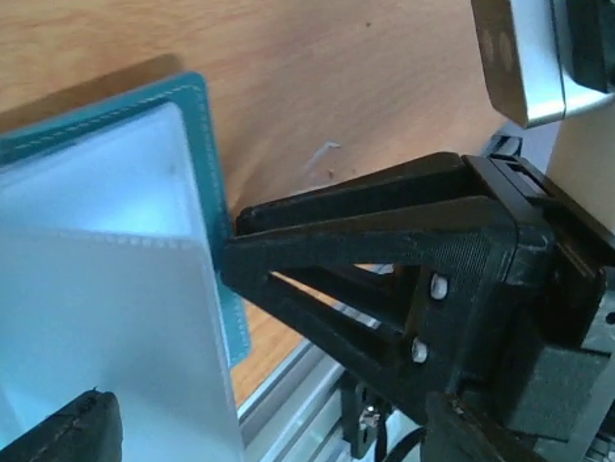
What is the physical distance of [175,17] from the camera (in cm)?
14.0

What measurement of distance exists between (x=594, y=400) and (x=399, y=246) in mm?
58

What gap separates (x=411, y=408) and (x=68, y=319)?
3.98 inches

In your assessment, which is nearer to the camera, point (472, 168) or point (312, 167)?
point (472, 168)

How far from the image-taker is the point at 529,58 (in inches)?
5.20

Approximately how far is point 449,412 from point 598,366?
53 mm

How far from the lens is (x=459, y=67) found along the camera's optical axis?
1.183 feet

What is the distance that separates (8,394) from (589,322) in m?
0.130

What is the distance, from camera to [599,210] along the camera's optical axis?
0.143 meters

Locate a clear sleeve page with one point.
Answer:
(102, 362)

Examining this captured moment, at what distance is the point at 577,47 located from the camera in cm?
12.7

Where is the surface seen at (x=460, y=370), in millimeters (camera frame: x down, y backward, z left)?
(38, -141, -41)

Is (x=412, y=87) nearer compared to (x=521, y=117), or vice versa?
(x=521, y=117)

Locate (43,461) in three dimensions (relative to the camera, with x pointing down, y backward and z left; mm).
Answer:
(31, -66, 36)

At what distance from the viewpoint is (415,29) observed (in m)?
0.283

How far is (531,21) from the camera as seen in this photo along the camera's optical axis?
5.07 inches

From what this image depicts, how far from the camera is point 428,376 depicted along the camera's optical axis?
0.478ft

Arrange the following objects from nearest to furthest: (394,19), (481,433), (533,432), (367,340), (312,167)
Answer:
(481,433)
(533,432)
(367,340)
(312,167)
(394,19)
